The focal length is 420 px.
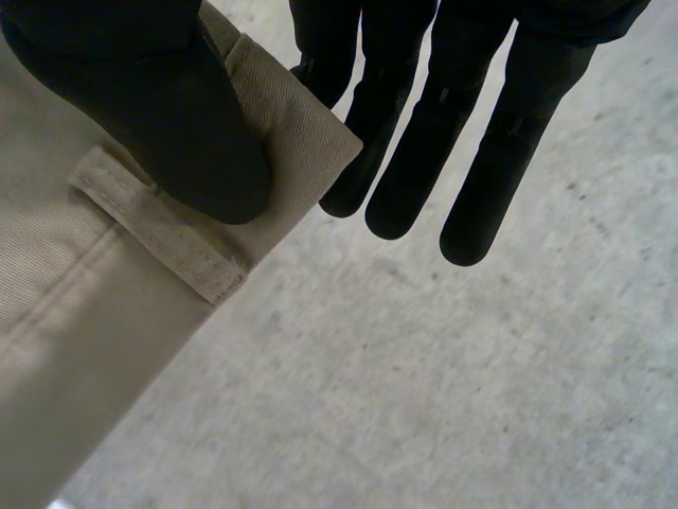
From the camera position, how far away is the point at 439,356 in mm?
607

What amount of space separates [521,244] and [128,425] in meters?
0.646

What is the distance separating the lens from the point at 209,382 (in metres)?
0.625

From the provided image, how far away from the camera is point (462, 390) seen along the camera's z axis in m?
0.599

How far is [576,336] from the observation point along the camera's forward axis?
59.4cm

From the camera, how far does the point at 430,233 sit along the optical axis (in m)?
0.627

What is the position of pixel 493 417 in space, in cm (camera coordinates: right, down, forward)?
(22.5, 23.7, 59.1)

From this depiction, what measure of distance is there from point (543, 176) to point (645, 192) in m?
0.147

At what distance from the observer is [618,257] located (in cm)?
60.0

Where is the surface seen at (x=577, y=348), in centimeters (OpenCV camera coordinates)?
(34.7, 13.9, 59.2)

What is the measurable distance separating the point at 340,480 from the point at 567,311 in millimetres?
408

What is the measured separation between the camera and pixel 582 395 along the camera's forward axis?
58.4 centimetres

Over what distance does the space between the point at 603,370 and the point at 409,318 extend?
0.920 ft

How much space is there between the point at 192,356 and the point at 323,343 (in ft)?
0.659

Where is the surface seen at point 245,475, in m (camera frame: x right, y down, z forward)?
(-0.132, 0.329, 0.608)

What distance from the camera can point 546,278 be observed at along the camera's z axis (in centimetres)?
60.6

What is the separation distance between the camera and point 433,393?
602mm

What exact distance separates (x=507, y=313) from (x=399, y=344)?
0.535 feet
